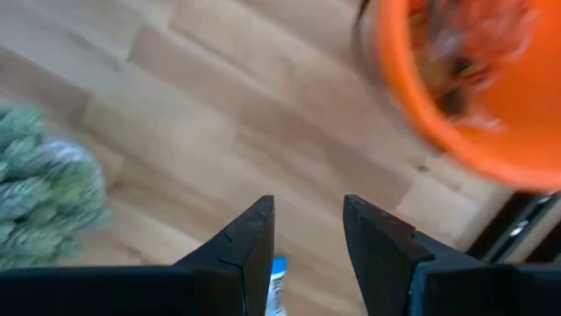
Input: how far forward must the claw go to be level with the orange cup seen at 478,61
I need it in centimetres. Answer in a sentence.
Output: Only counting the approach direction, the orange cup seen at 478,61 is forward of the fingertip plane by 14.8 cm.
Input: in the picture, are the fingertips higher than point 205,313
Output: Yes.
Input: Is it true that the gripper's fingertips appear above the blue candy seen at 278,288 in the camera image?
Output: Yes.
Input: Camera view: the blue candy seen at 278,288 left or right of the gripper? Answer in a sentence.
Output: The side of the gripper that the blue candy seen at 278,288 is on is the left.
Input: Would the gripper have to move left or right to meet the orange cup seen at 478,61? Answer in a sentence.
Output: Horizontally, the orange cup seen at 478,61 is offset from the gripper to the right.
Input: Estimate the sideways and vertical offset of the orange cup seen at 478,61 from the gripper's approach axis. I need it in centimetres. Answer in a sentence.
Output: The alignment correction needed for the orange cup seen at 478,61 in the gripper's frame is 14.5 cm to the right and 4.9 cm up.
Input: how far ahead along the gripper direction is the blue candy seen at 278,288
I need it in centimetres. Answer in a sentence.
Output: Counting only the direction the gripper points, the blue candy seen at 278,288 is ahead of the jaw tips by 12.9 cm.
